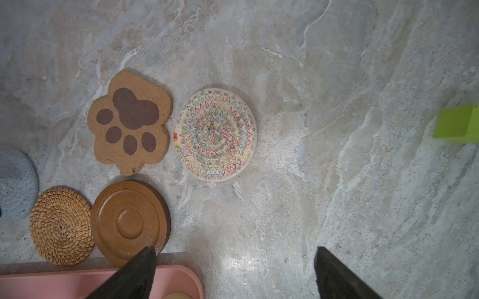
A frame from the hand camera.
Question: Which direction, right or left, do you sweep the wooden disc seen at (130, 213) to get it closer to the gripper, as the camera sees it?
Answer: right

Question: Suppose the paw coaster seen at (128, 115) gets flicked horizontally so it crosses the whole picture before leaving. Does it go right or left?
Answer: right

